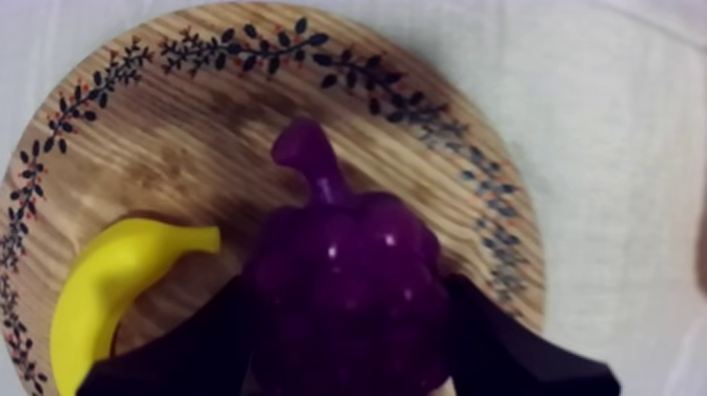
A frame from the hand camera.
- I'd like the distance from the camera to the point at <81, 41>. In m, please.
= 0.162
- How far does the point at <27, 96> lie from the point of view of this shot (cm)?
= 16.0
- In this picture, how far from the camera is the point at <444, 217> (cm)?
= 18.1
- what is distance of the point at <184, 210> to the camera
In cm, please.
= 17.5
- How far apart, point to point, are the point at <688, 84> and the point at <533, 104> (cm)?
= 13.4
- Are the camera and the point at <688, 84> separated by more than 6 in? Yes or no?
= yes
